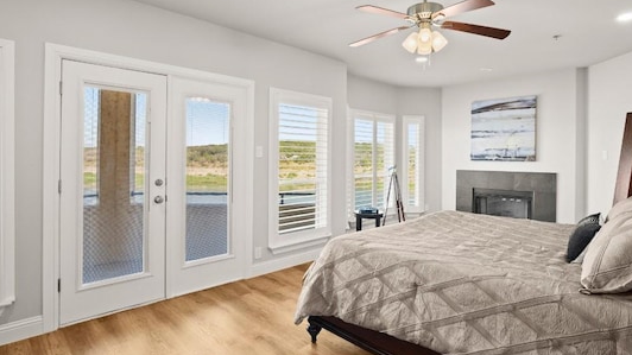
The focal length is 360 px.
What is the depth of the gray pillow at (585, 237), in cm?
217.4
